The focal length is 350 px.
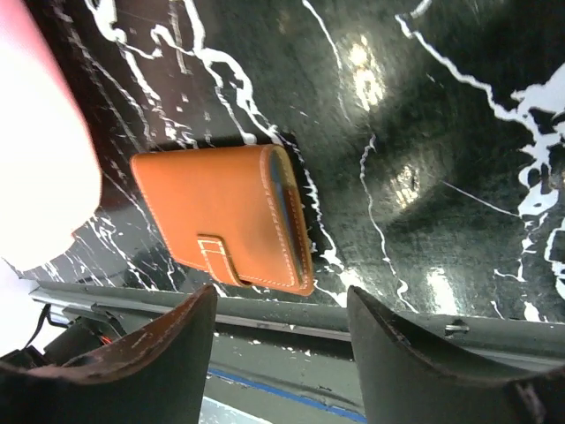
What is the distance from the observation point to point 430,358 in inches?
2.79

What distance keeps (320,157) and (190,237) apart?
9.0cm

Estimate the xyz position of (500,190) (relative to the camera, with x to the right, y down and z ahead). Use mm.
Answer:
(72, -9, 115)

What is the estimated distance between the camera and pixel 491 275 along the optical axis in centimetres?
13.7

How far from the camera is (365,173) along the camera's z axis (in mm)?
140

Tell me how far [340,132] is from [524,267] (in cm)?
8.6

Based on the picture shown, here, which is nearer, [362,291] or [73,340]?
[362,291]

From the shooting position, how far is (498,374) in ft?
0.194

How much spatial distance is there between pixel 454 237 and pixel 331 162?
0.188ft

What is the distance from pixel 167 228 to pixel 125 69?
0.087 meters

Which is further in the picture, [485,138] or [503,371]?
[485,138]

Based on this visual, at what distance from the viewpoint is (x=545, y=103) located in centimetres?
9.5

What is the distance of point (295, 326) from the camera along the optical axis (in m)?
0.231

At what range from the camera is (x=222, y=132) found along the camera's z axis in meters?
0.164

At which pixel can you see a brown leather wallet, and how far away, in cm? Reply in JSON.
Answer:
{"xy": [221, 212], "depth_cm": 16.6}

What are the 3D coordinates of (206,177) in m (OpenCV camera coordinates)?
(-0.037, -0.017, 0.159)

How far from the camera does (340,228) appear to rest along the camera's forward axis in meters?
0.163

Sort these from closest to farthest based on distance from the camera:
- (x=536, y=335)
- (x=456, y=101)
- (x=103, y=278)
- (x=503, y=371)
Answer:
1. (x=503, y=371)
2. (x=456, y=101)
3. (x=536, y=335)
4. (x=103, y=278)
